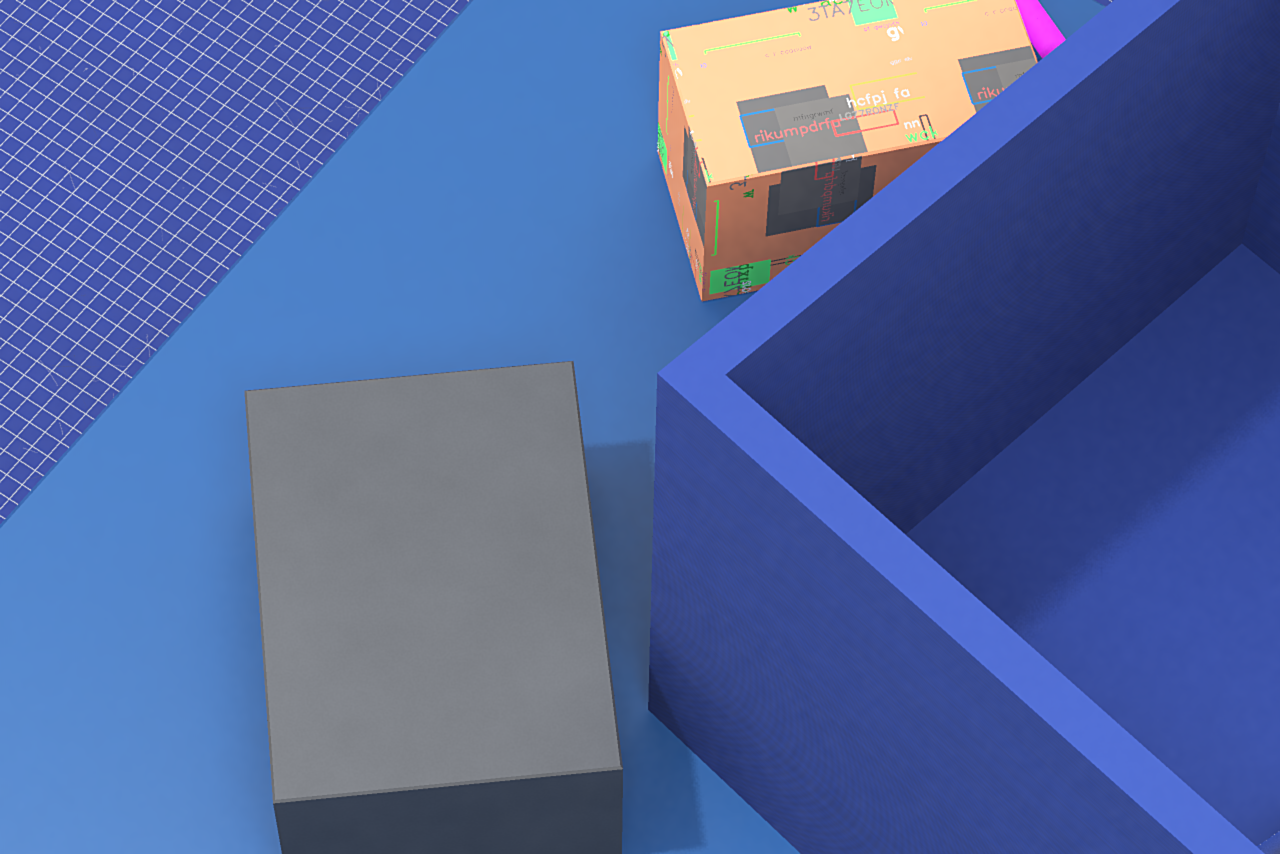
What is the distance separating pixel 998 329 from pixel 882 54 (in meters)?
0.135

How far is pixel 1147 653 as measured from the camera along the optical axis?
4.221 feet

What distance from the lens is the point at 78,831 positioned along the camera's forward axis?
125.2 centimetres

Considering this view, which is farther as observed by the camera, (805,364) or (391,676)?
(391,676)

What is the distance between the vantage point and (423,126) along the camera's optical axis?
139.8 cm

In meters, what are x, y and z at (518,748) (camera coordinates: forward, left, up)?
(1.193, 0.038, -0.102)

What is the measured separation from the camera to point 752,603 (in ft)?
3.751

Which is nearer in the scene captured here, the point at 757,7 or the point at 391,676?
the point at 391,676

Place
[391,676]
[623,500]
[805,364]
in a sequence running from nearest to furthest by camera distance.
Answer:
1. [805,364]
2. [391,676]
3. [623,500]

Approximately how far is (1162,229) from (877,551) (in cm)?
28.0

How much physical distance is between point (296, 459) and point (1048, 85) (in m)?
0.283

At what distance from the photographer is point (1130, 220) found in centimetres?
126.2

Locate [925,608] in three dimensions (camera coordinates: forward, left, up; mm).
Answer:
(1050, -79, -51)

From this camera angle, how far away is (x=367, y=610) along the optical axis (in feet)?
3.993

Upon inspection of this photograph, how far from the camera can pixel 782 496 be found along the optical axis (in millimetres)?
1074

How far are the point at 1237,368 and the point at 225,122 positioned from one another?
102.2 cm

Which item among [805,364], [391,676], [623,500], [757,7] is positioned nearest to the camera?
[805,364]

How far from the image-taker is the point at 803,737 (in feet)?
3.876

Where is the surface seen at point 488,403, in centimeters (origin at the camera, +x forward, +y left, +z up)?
(125.7, 5.1, 0.8)

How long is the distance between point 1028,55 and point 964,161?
20.8 cm

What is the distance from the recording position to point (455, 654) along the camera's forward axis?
1209 millimetres

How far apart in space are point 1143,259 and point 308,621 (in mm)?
317
